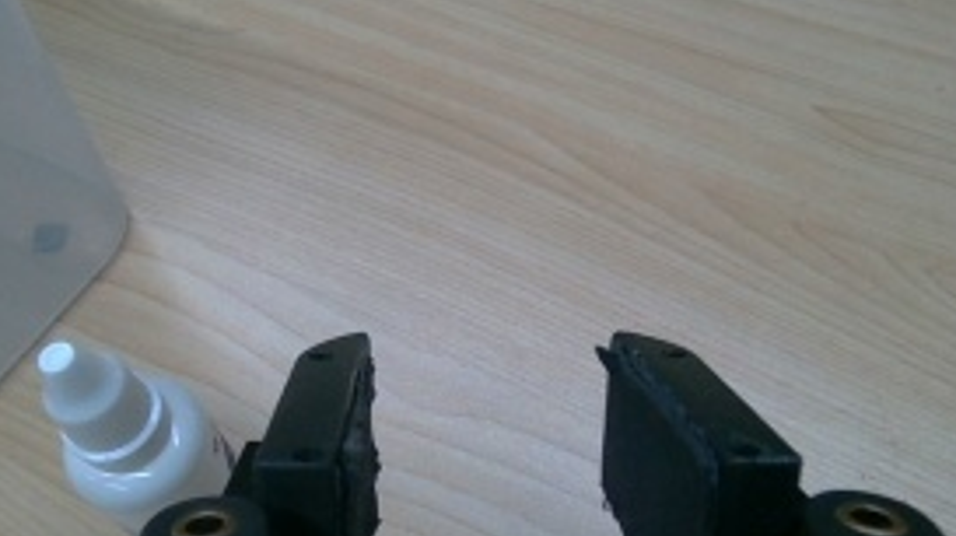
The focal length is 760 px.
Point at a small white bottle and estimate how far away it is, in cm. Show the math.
Location: (145, 453)
Opposite edges: (65, 451), (192, 392)
Span in the image = sqrt((192 - 65)**2 + (451 - 392)**2) = 140 px
Actual span ~ 2.7 cm
Distance = focal length * actual span / span in the image = 760 * 2.7 / 140 = 14.7 cm
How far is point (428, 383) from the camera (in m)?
0.219
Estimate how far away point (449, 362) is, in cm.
22.3
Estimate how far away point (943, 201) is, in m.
0.245
